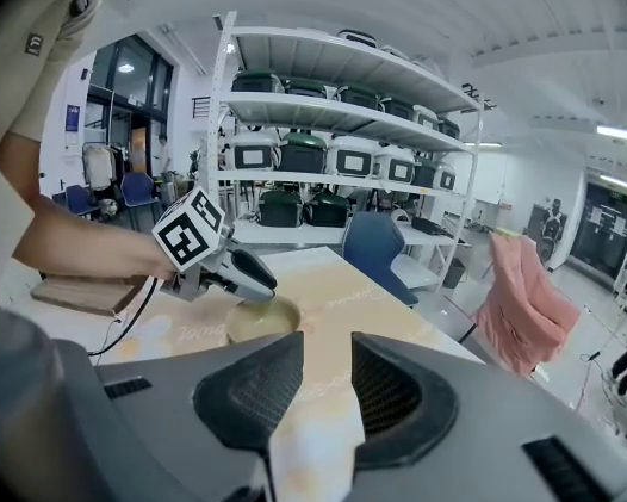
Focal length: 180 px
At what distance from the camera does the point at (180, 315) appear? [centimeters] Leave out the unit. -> 32.6
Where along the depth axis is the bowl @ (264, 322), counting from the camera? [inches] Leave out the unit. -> 12.7
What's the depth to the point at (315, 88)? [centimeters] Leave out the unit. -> 96.7
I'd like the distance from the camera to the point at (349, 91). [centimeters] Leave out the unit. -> 91.3
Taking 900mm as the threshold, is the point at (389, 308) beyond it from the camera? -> No.
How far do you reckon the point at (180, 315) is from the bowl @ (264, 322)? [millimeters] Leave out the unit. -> 187
